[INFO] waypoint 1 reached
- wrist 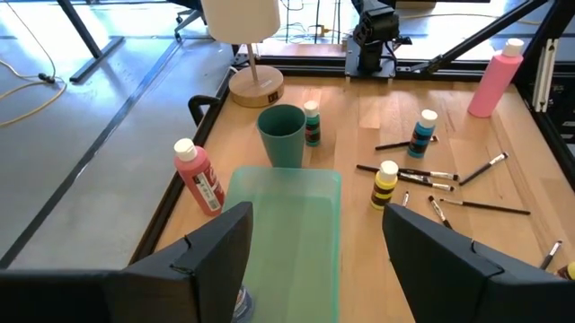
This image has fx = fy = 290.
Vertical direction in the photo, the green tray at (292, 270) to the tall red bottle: up.
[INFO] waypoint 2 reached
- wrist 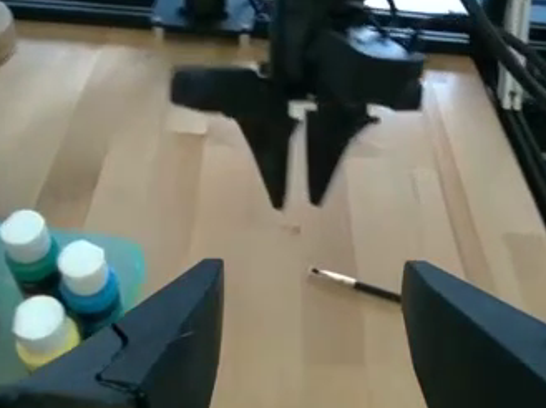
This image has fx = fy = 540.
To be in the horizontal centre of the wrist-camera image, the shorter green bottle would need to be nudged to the right.
